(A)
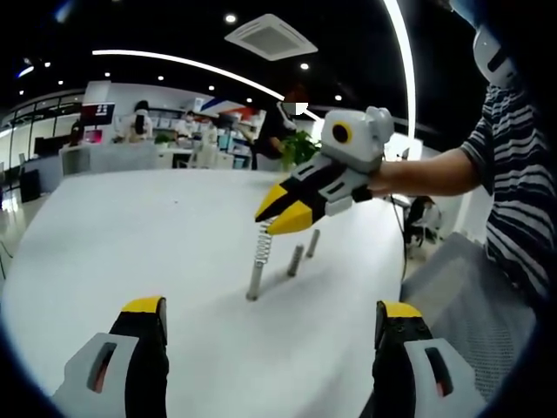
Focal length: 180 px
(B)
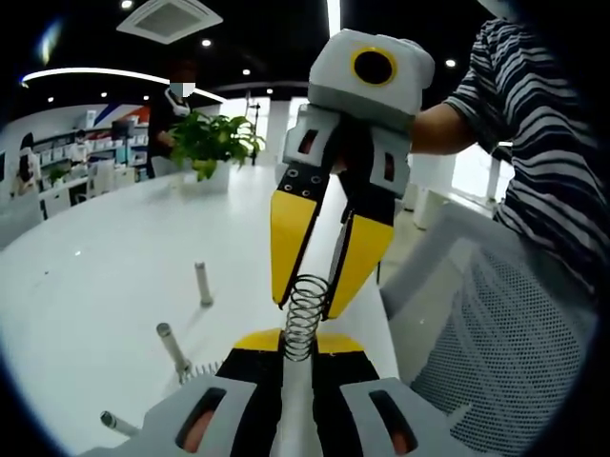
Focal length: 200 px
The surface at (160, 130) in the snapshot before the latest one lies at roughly 358.6 cm from the camera.
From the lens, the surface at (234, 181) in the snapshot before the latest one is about 91.8 cm away.
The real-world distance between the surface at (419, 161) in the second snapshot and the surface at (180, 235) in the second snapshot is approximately 487.8 cm.
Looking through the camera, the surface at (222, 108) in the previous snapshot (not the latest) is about 456.9 cm away.
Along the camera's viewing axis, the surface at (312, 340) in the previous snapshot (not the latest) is 17.6 cm out.
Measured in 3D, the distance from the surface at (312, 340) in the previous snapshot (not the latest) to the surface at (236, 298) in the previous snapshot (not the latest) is 11.0 cm.
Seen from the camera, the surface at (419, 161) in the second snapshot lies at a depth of 385.1 cm.
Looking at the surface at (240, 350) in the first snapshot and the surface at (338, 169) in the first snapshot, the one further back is the surface at (338, 169) in the first snapshot.
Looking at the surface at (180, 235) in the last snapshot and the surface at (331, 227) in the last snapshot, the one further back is the surface at (331, 227) in the last snapshot.
